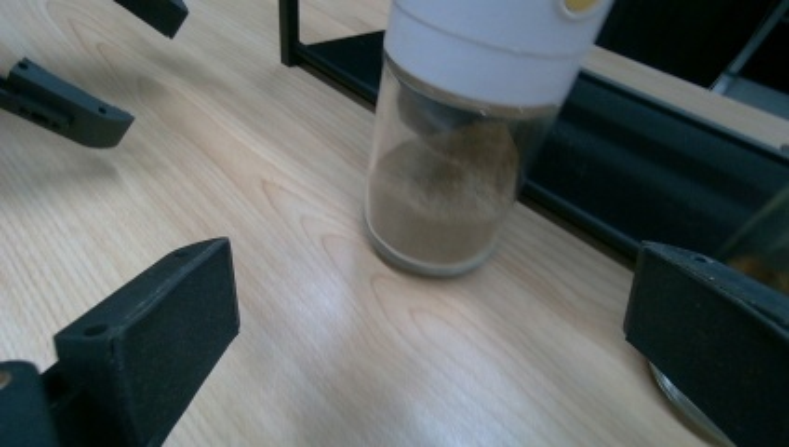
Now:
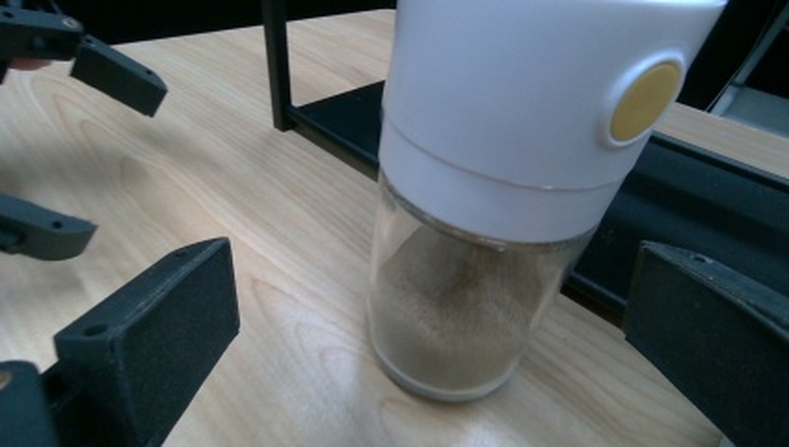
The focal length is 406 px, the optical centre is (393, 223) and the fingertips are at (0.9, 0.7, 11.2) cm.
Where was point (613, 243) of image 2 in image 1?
[585, 175]
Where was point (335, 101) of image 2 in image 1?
[340, 44]
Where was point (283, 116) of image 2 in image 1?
[291, 52]
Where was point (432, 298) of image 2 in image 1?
[422, 183]
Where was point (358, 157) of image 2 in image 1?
[359, 92]
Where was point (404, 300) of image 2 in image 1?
[398, 183]
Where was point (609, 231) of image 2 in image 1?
[583, 165]
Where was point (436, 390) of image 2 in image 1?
[421, 263]
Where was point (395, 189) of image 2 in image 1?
[397, 65]
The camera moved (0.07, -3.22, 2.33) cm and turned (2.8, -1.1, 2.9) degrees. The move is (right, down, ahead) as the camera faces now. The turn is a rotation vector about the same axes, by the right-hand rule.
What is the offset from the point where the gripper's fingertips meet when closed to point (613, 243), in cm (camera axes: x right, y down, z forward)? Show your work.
Same point in image 1: (585, 175)
Lens distortion: small
With the camera's turn undone = (585, 175) rotated by (-2.8, 1.1, -2.9) degrees = (591, 185)
Shift in y = 185 - 243 = -58 px
Pixels from centre = 185 - 223 = -38 px
Depth = (focal length * move down - pixels from centre * move ahead) / shift = (406 * (-3.22) - (-38) * 2.33) / (-58) = (-1307.32 - (-88.54)) / (-58) = -1218.78 / (-58) = 21.0 cm
Right of the camera = (x - centre x) * depth / focal length = (613 - 393) * 21.0 / 406 = 11.4 cm
Down from the camera = (y - centre y) * depth / focal length = (243 - 223) * 21.0 / 406 = 1.0 cm
Offset = (right, down, depth) - fingertips = (11.4, 1.0, 21.0) - (0.9, 0.7, 11.2) = (10.5, 0.3, 9.8) cm
Between the fingers? no
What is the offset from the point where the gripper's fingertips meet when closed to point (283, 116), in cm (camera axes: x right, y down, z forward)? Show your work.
Same point in image 1: (291, 52)
Lens distortion: small
With the camera's turn undone = (291, 52) rotated by (-2.8, 1.1, -2.9) degrees = (293, 81)
Shift in y = 81 - 116 = -35 px
Pixels from centre = 81 - 223 = -142 px
Depth = (focal length * move down - pixels from centre * move ahead) / shift = (406 * (-3.22) - (-142) * 2.33) / (-35) = (-1307.32 - (-330.86)) / (-35) = -976.46 / (-35) = 27.9 cm
Right of the camera = (x - centre x) * depth / focal length = (283 - 393) * 27.9 / 406 = -7.6 cm
Down from the camera = (y - centre y) * depth / focal length = (116 - 223) * 27.9 / 406 = -7.4 cm
Offset = (right, down, depth) - fingertips = (-7.6, -7.4, 27.9) - (0.9, 0.7, 11.2) = (-8.5, -8.1, 16.7) cm
Between the fingers? no
